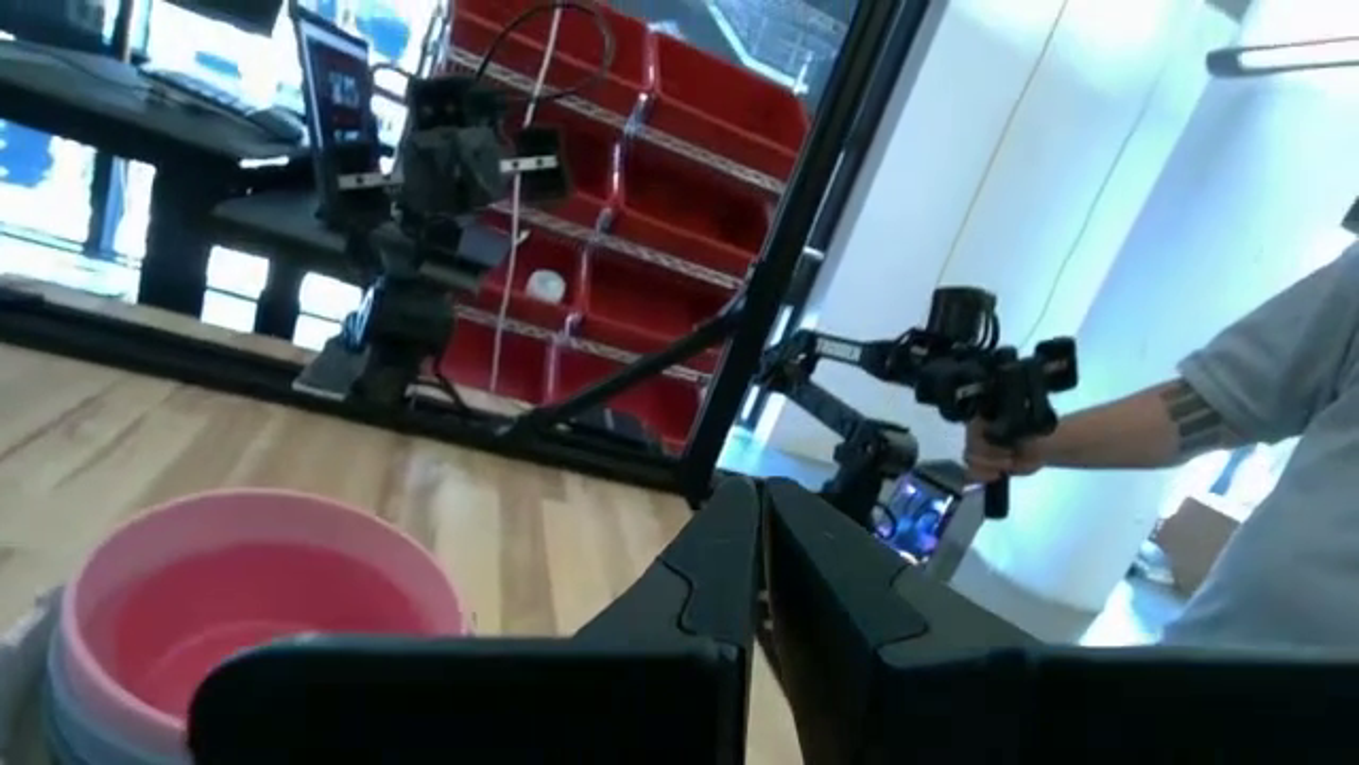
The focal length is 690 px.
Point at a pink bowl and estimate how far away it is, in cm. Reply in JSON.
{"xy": [238, 570], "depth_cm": 33.2}
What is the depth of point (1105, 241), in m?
2.912
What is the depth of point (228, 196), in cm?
96.0
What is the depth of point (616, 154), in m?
2.185
